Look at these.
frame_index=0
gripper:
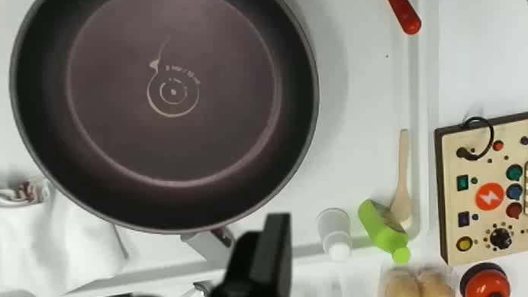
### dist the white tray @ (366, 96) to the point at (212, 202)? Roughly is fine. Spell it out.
two hundred twenty-two millimetres

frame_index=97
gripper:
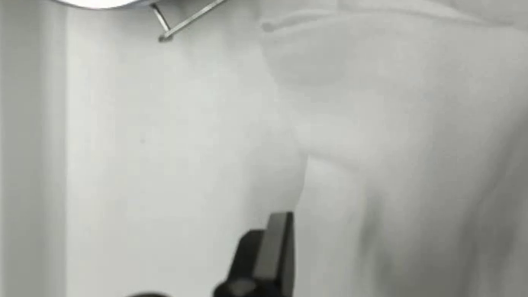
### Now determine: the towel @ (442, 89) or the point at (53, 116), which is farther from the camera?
the point at (53, 116)

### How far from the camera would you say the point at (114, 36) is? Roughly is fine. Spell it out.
two hundred forty-eight millimetres

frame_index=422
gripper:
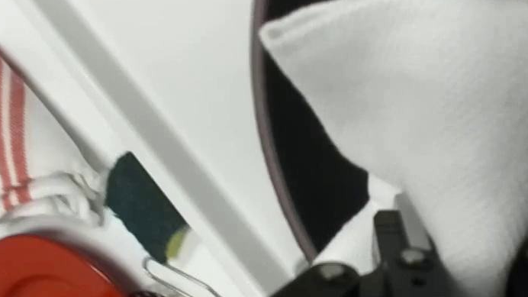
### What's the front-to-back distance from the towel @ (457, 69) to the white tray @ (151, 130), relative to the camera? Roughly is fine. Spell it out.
two hundred thirty-one millimetres

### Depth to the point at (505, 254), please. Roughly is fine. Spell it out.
one hundred twenty-one millimetres

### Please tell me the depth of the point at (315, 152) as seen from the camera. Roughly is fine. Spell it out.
two hundred forty-five millimetres

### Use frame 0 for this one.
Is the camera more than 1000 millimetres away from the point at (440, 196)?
nope

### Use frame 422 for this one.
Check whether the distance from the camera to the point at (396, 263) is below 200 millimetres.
yep

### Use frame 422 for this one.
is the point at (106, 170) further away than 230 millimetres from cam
yep

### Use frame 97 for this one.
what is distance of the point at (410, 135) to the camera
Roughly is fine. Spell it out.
one hundred eighty millimetres

